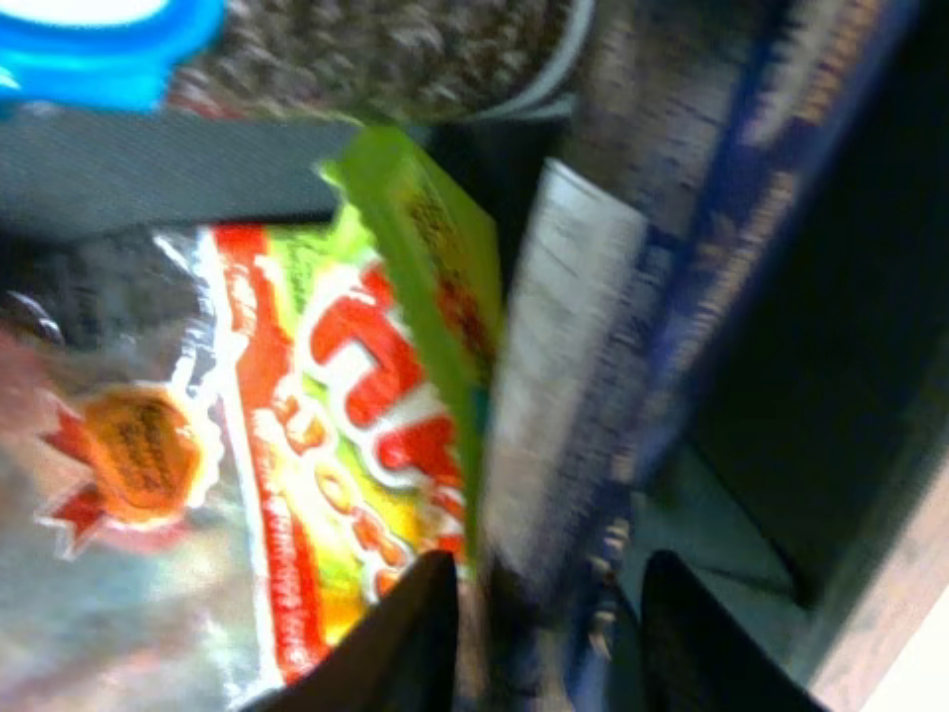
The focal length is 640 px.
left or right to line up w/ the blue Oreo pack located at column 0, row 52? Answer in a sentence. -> In this image, the blue Oreo pack located at column 0, row 52 sits on the gripper's left.
